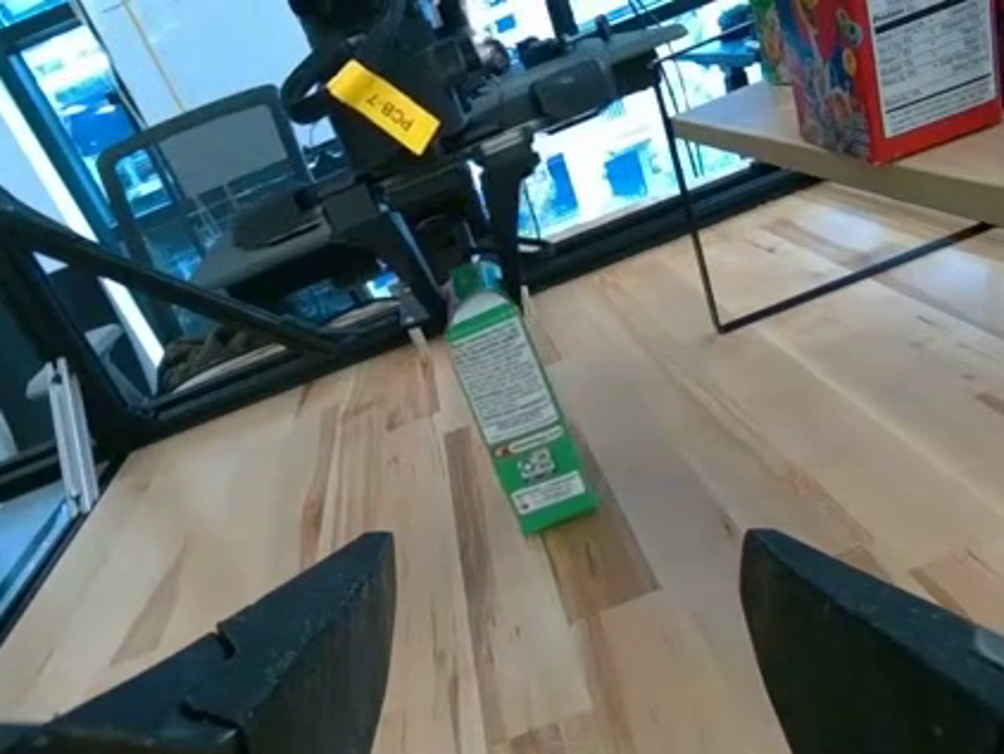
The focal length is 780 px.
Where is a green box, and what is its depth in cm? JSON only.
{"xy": [503, 379], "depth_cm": 36.2}
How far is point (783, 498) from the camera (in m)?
0.36
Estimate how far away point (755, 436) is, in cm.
41.2
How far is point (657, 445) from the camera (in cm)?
43.7
